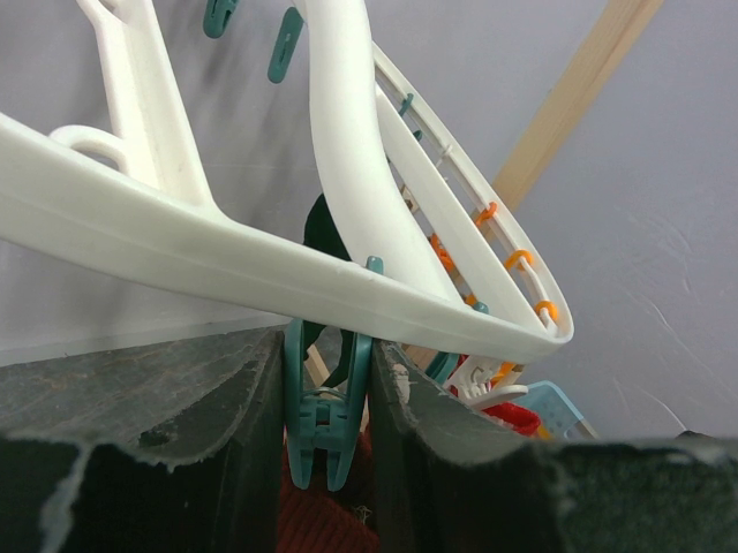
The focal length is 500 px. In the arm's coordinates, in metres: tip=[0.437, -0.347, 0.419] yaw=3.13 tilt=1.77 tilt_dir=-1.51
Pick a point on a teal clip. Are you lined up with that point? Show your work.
Teal clip: pixel (321, 417)
Spot straight below the gripper: (327, 340)
Offset right in the picture ≈ 0.000 m
Offset up in the picture ≈ -0.024 m
Picture right, in the arm's axes = (cos(yaw), sin(yaw)) = (cos(3.13), sin(3.13)) = (-1.000, 0.012)
Picture up, in the arm's axes = (-sin(yaw), cos(yaw)) = (-0.012, -1.000)
Move = offset right × picture right + offset up × picture up = 0.000 × (-1.000, 0.012) + (-0.024) × (-0.012, -1.000) = (0.000, 0.024) m
Target = tip + move = (0.437, -0.347) + (0.000, 0.024) = (0.437, -0.323) m
Distance to move = √(0.000² + 0.024²) = 0.024 m
Lined up (within 0.02 m)? 0.024 ≥ 0.02, so no
